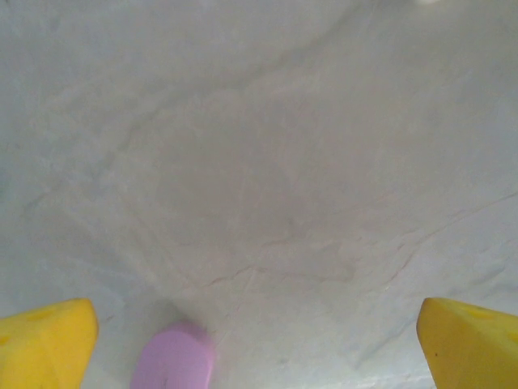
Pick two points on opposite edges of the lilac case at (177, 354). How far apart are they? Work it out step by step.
Actual span ≈ 4.1 cm
Endpoints: (141, 354), (215, 354)
Span in the image = 215 − 141 = 74 px
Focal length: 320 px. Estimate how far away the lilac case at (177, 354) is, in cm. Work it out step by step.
Depth = focal length × actual span ÷ span in the image = 320 × 4.1 ÷ 74 = 17.7 cm
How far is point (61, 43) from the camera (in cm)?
21.7
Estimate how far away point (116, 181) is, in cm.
20.6
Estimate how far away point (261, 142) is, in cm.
20.2
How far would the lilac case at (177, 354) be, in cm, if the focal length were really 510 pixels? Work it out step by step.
Depth = focal length × actual span ÷ span in the image = 510 × 4.1 ÷ 74 = 28.3 cm
